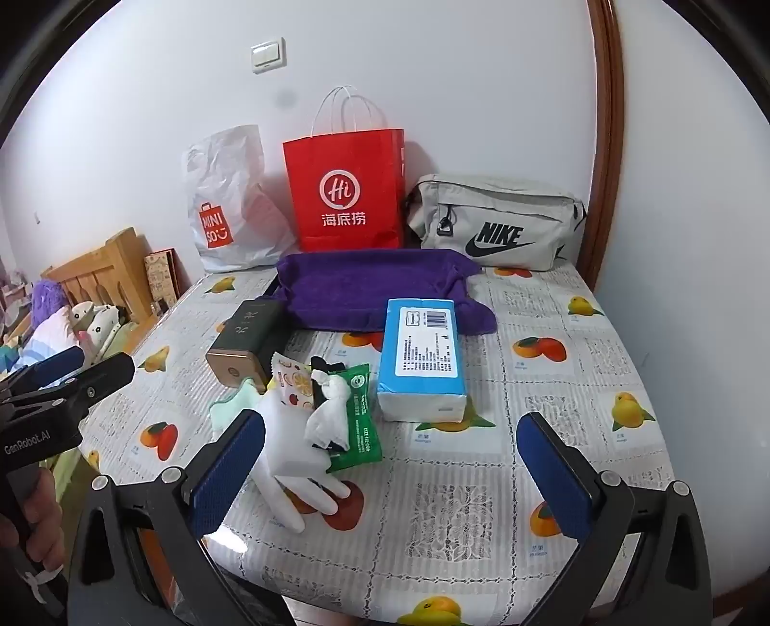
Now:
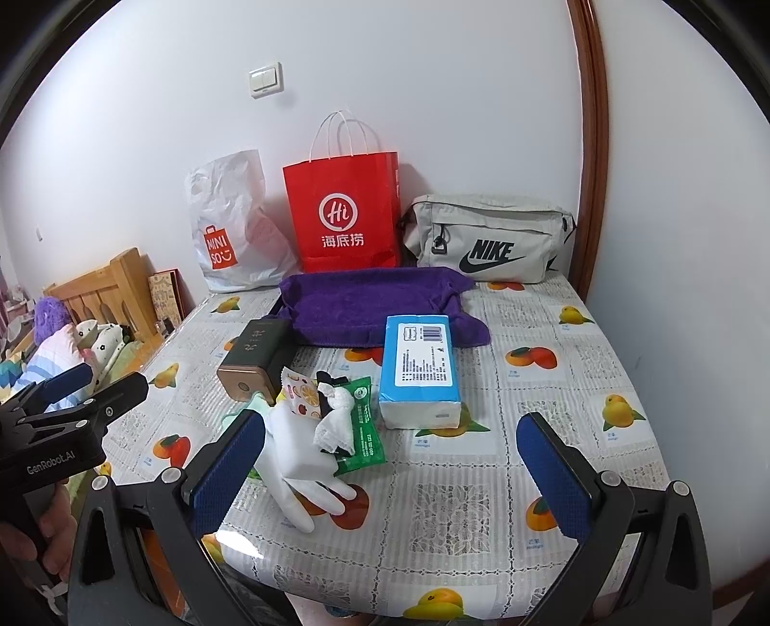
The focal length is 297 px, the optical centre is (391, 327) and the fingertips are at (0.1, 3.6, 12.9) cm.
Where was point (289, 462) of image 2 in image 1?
[278, 456]
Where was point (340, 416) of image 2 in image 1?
[334, 407]
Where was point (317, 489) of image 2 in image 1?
[309, 486]
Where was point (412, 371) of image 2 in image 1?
[414, 360]
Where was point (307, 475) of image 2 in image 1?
[298, 471]
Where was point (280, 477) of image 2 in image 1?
[269, 473]
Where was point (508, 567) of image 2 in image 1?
[510, 574]
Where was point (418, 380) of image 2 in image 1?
[421, 370]
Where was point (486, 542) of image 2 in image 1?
[488, 548]
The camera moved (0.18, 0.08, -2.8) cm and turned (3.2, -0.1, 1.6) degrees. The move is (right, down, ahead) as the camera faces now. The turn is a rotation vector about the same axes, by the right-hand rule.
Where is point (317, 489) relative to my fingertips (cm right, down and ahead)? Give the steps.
Same point in image 1: (309, 486)
Lens distortion: large, but it mostly cancels out here
Corrected for the turn = (309, 486) rotated by (-3.2, 0.1, -1.6) degrees = (312, 510)
Parallax in y = 510 - 489 = 21 px
Pixels from centre = 510 - 327 = 183 px
Depth = (focal length * move down - pixels from centre * move ahead) / parallax = (297 * 0.08 - 183 * (-2.8)) / 21 = (23.76 - (-512.4)) / 21 = 536.16 / 21 = 25.5 cm
Right of the camera ≈ -7.3 cm
Down from the camera ≈ 16.0 cm
Offset = (right, down, depth) - fingertips = (-7.3, 16.0, 25.5) - (0.1, 3.6, 12.9) = (-7.4, 12.4, 12.6) cm
Would the fingertips close on that exact spot? no
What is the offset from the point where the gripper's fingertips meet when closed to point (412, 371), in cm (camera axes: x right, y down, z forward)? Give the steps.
Same point in image 1: (414, 360)
Lens distortion: small
Corrected for the turn = (414, 360) rotated by (-3.2, 0.1, -1.6) degrees = (416, 376)
Parallax in y = 376 - 371 = 5 px, too small to triangulate
Estimated depth ≈ 33.6 cm
Right of the camera = (x - centre x) * depth / focal length = (412 - 391) * 33.6 / 297 = 2.4 cm
Down from the camera = (y - centre y) * depth / focal length = (371 - 327) * 33.6 / 297 = 5.0 cm
Offset = (right, down, depth) - fingertips = (2.4, 5.0, 33.6) - (0.1, 3.6, 12.9) = (2.3, 1.4, 20.7) cm
Would the fingertips close on that exact spot? no
